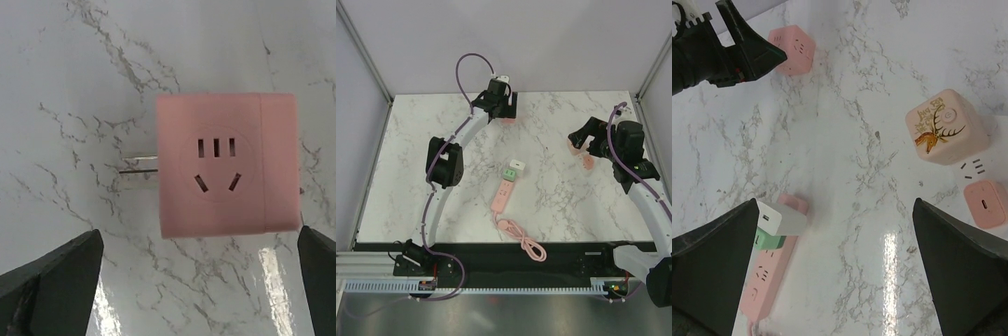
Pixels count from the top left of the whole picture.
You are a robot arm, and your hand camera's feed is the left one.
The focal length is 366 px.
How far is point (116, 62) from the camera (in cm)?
20.2
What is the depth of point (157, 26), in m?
0.204
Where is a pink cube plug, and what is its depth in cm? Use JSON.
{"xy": [226, 165], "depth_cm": 14.8}
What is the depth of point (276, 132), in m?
0.149
